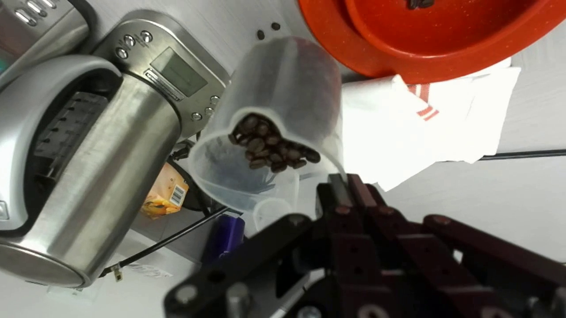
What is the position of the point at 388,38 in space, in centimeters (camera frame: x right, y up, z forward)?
(10.1, 11.5, 30.9)

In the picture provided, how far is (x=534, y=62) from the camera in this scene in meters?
0.37

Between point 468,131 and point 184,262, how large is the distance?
578 mm

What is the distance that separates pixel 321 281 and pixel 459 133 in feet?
1.38

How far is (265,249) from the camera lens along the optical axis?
0.341 feet

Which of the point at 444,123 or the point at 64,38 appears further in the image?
the point at 444,123

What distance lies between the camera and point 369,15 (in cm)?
29.9

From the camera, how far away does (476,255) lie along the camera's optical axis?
10.6 cm

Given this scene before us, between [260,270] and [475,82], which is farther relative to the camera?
[475,82]

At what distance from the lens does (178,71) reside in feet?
1.31

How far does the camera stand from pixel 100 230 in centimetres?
36.0

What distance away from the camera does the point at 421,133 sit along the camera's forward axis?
0.43 m

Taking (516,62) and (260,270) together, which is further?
(516,62)

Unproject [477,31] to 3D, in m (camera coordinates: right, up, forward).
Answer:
(0.186, 0.123, 0.311)

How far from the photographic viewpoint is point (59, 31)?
327 mm

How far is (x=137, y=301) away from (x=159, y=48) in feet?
1.51

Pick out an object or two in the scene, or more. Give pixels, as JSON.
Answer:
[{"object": "jar", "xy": [288, 88]}]
